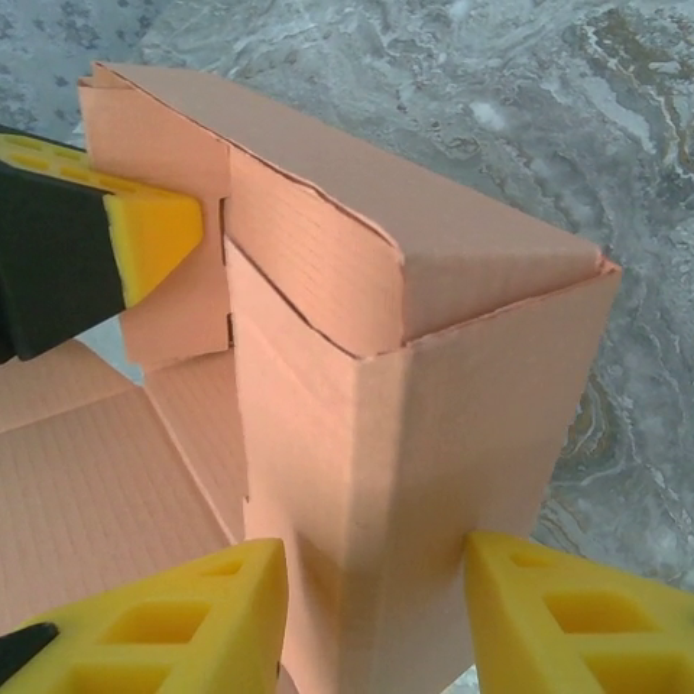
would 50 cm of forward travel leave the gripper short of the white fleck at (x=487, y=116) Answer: No
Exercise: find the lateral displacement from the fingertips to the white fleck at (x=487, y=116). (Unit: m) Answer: 0.073 m right
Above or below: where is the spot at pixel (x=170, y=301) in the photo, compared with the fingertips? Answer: Above
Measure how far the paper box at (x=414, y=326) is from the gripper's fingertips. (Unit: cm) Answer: Approx. 4.6 cm
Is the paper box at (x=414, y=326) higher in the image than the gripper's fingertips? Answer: Yes
